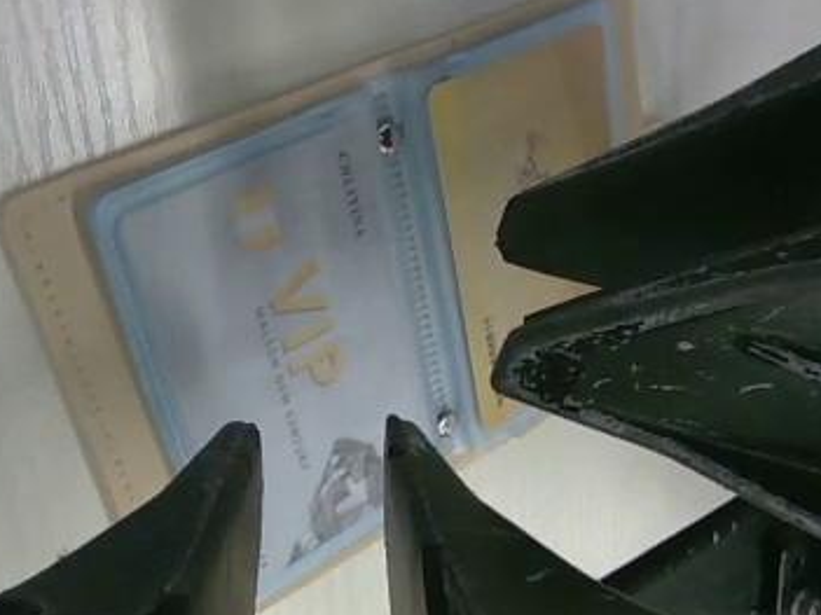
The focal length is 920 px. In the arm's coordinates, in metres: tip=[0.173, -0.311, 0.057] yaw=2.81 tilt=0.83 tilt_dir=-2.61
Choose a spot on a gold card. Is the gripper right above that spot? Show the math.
Gold card: pixel (518, 120)
Going straight down, the gripper lands at: (199, 376)
Gap right in the picture ≈ 0.082 m
Gap up in the picture ≈ 0.046 m
Picture right, in the arm's axes = (cos(yaw), sin(yaw)) = (cos(2.81), sin(2.81)) = (-0.946, 0.326)
Picture up, in the arm's axes = (-sin(yaw), cos(yaw)) = (-0.326, -0.946)
Move = gap right × picture right + gap up × picture up = 0.082 × (-0.946, 0.326) + 0.046 × (-0.326, -0.946) = (-0.093, -0.017) m
New position = tip + move = (0.173, -0.311) + (-0.093, -0.017) = (0.080, -0.328) m
Distance to move = √((-0.093)² + (-0.017)²) = 0.095 m
Lined up (within 0.02 m)? 0.095 ≥ 0.02, so no
